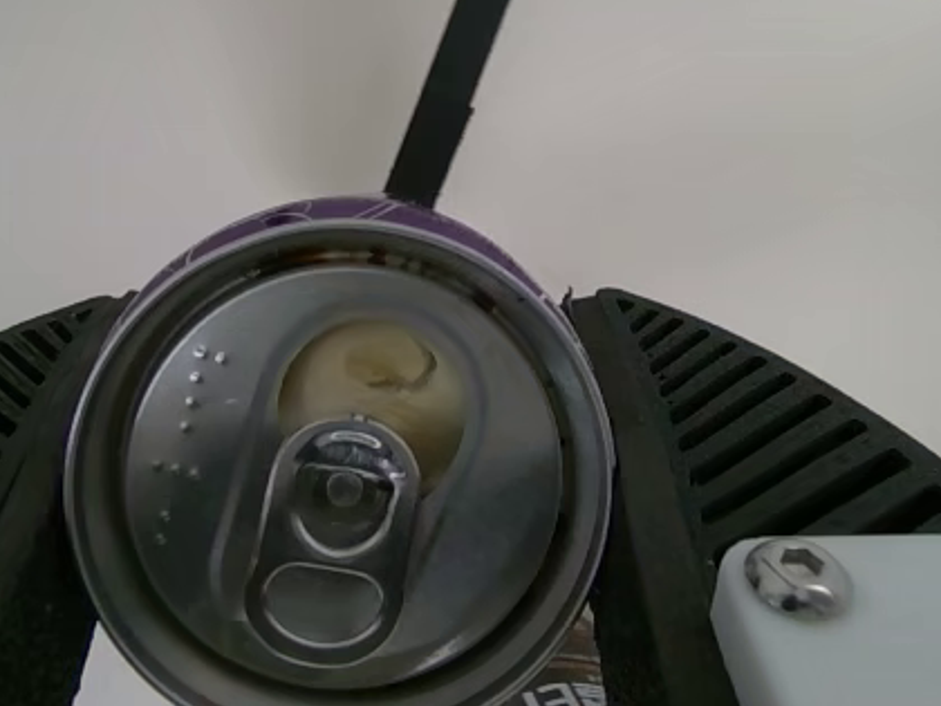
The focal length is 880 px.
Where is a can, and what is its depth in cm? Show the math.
Location: (339, 485)
Edges: (78, 563), (597, 390)
Size in pixels = sqrt((597 - 78)^2 + (563 - 390)^2) = 547 px
True size: about 5.4 cm
Distance from the camera = focal length * true size / size in pixels = 880 * 5.4 / 547 = 8.7 cm
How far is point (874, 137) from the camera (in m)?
0.33
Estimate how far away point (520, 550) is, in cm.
8.9
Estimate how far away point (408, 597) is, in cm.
8.9
